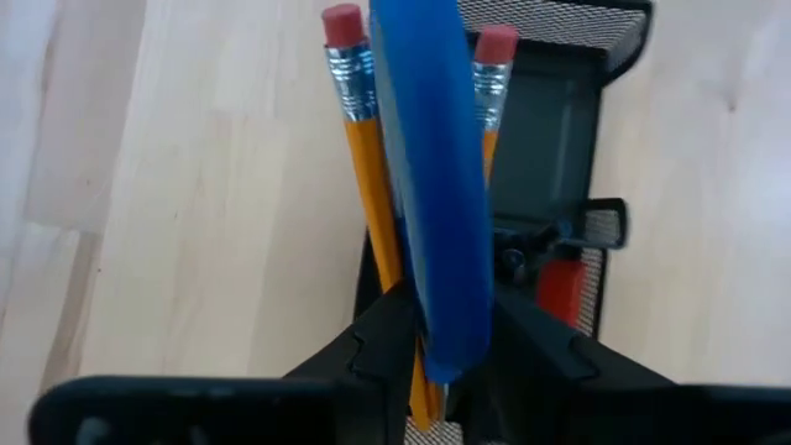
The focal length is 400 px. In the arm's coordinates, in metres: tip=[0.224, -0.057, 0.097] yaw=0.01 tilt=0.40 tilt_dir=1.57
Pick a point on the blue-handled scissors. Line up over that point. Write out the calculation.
Blue-handled scissors: at (433, 186)
Going straight down, the gripper lands at: (435, 296)
Gap right in the image ≈ -0.005 m
Gap up in the image ≈ 0.022 m
Image right, in the arm's axes = (cos(yaw), sin(yaw)) = (cos(0.01), sin(0.01)) = (1.000, 0.010)
Image up, in the arm's axes = (-sin(yaw), cos(yaw)) = (-0.010, 1.000)
Move = gap right * image right + gap up * image up = -0.005 * (1.000, 0.010) + 0.022 * (-0.010, 1.000) = (-0.005, 0.022) m
Goal = tip + move = (0.224, -0.057) + (-0.005, 0.022) = (0.219, -0.035) m
Distance to move = sqrt((-0.005)^2 + 0.022^2) = 0.023 m
Lined up to begin with (within 0.02 m)? 0.023 >= 0.02, so no
